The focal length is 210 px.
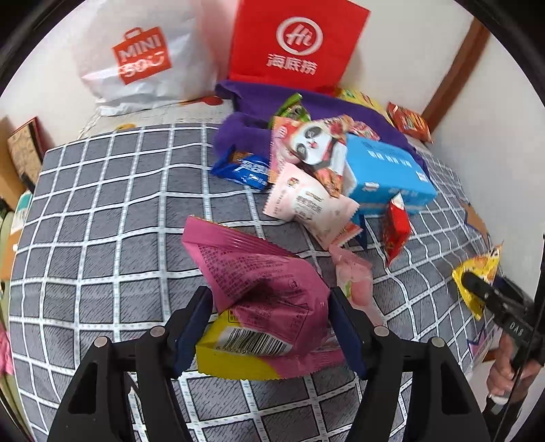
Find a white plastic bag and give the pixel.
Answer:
[143,54]

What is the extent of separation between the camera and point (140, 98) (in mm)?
250

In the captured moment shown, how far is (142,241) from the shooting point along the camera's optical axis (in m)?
0.152

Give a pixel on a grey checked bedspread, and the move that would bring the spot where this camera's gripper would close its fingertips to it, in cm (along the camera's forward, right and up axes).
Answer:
(102, 211), offset (2.7, -16.6, 6.0)

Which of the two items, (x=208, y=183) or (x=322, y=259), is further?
(x=208, y=183)

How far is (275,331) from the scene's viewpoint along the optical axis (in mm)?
96

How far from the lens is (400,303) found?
16.8 cm

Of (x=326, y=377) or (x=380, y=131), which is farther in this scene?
(x=380, y=131)

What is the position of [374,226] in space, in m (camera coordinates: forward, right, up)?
(0.221, 0.122, 0.012)

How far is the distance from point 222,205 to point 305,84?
13.12 inches

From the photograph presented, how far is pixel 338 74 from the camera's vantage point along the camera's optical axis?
1.034 feet

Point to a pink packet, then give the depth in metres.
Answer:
[262,289], 0.105 metres

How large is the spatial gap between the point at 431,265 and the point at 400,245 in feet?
0.296

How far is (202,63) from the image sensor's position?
252 millimetres

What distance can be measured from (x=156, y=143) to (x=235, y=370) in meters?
0.252

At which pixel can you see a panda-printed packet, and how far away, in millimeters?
(307,150), 170 millimeters

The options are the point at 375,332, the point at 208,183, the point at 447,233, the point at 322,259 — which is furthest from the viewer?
the point at 447,233

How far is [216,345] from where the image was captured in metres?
0.088

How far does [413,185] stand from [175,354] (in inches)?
10.30

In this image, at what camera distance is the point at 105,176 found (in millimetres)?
177

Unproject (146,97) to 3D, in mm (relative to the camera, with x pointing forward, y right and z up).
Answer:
(256, -214, 242)
